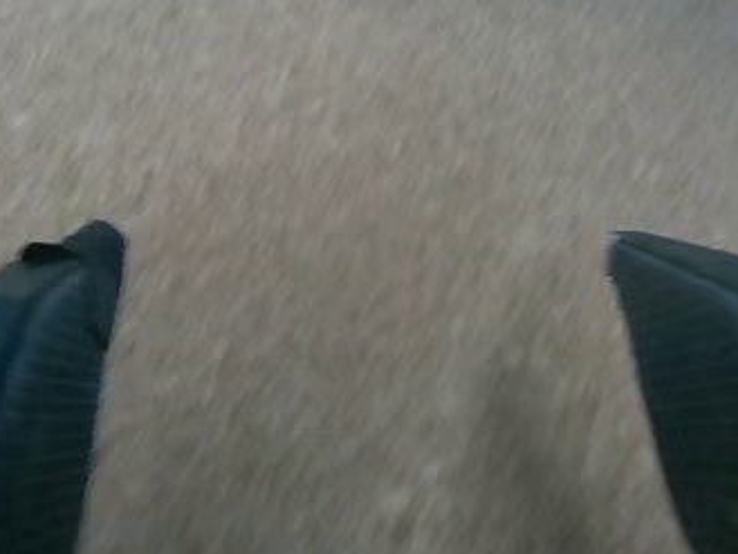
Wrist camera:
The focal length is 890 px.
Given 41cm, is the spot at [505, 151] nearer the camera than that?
yep
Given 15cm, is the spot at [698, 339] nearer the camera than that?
yep
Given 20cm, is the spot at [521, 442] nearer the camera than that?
yep
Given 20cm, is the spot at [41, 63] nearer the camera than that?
yep
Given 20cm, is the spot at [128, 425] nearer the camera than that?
yep
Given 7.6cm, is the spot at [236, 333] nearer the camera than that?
nope
